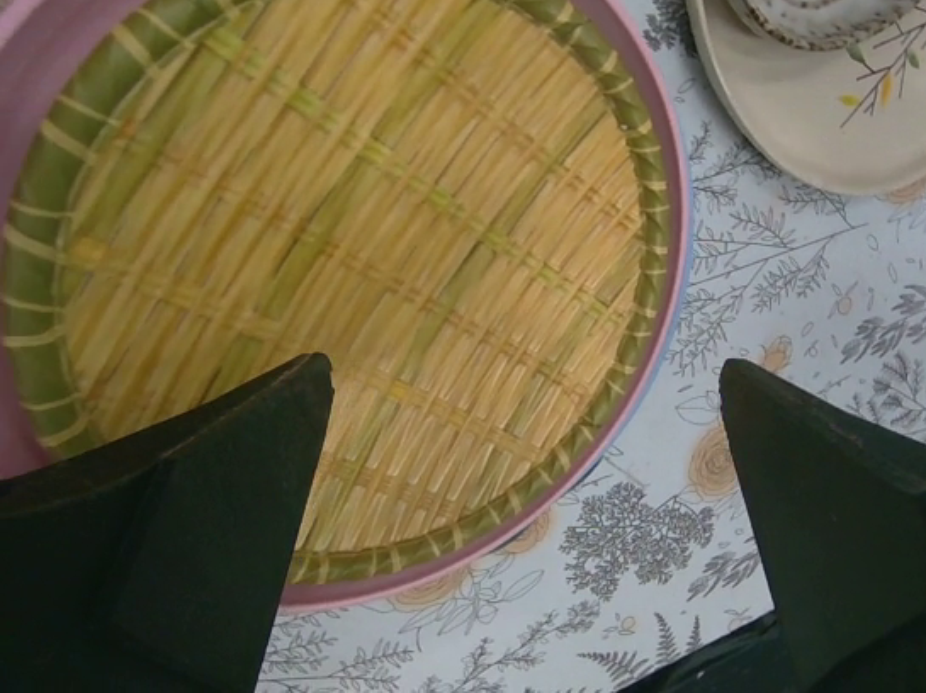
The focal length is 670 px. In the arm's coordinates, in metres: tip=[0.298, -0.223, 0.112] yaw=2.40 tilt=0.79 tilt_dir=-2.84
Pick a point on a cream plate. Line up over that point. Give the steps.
Cream plate: at (862, 119)
Spot straight below the gripper: (438, 314)
Error right in the picture ≈ 0.204 m
Error up in the picture ≈ 0.062 m
Picture right, in the arm's axes = (cos(yaw), sin(yaw)) = (cos(2.40), sin(2.40)) = (-0.737, 0.675)
Picture up, in the arm's axes = (-sin(yaw), cos(yaw)) = (-0.675, -0.737)
Move = error right × picture right + error up × picture up = 0.204 × (-0.737, 0.675) + 0.062 × (-0.675, -0.737) = (-0.192, 0.092) m
Goal = tip + move = (0.298, -0.223) + (-0.192, 0.092) = (0.106, -0.131) m
Length of the move = √((-0.192)² + 0.092²) = 0.213 m
Lined up already (within 0.02 m)? 0.213 ≥ 0.02, so no
